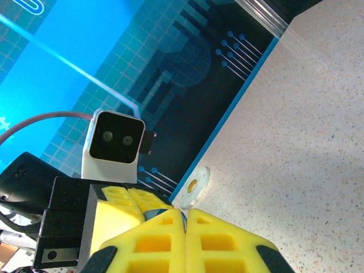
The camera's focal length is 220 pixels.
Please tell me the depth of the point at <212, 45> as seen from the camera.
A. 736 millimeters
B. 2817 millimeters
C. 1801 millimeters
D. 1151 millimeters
A
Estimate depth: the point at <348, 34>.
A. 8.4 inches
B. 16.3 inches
B
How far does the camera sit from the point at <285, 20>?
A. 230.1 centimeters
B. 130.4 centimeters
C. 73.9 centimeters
C
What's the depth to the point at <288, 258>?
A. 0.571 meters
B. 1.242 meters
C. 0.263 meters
C
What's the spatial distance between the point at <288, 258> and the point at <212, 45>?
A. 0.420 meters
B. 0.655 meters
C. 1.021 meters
B
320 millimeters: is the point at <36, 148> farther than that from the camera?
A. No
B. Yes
B
